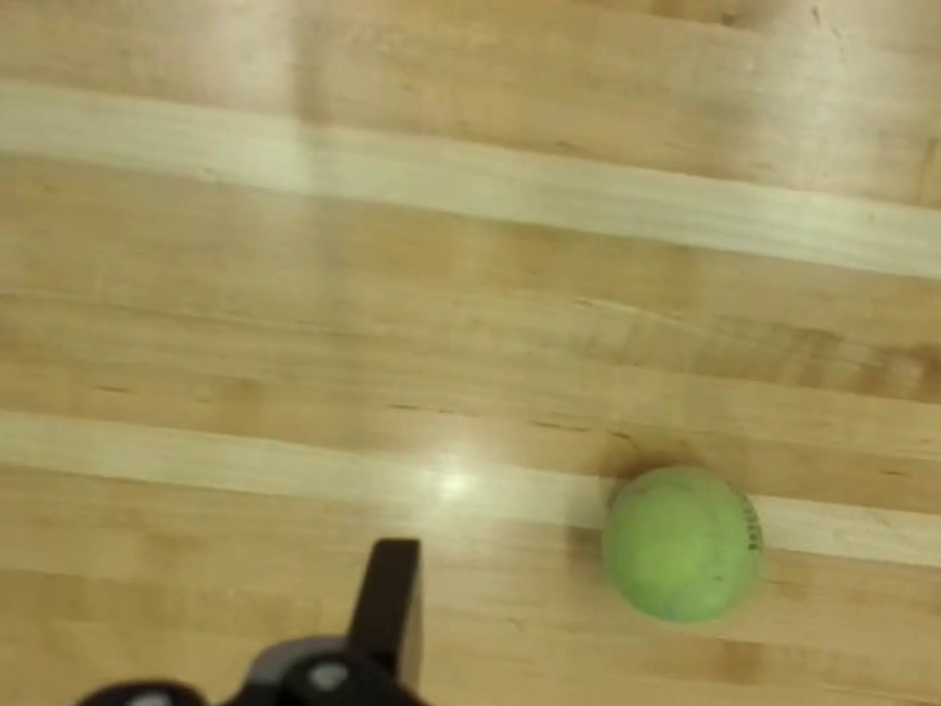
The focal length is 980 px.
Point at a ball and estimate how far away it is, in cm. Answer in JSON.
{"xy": [680, 545], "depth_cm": 37.7}
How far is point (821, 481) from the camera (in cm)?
43.0
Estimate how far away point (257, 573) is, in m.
0.44
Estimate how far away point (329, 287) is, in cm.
38.4
